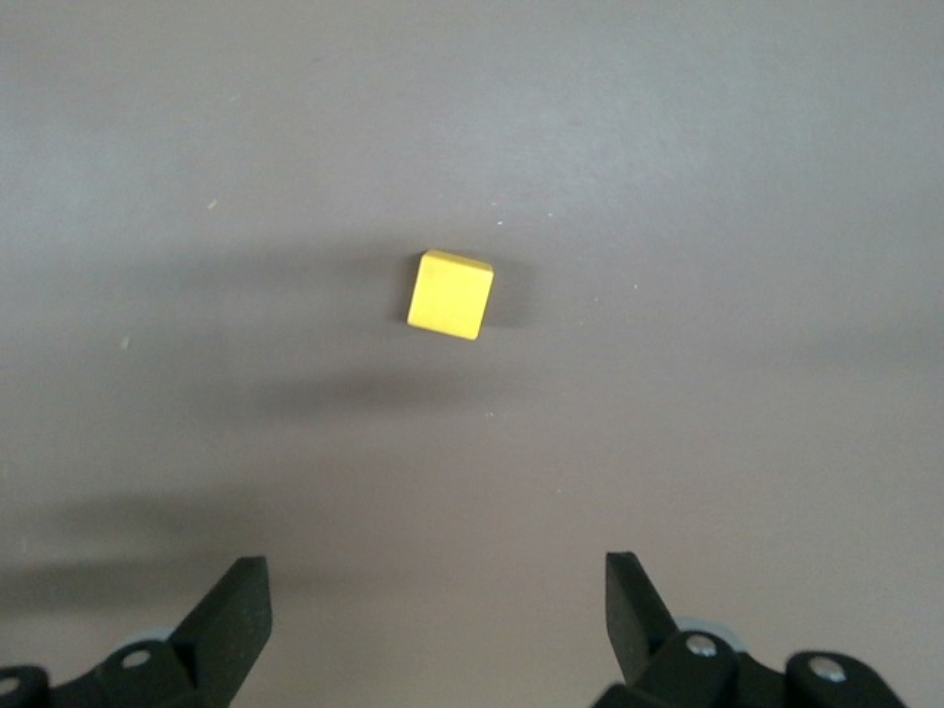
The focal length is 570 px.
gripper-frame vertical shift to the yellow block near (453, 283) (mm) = 82 up
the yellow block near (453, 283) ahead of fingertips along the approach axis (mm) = 243
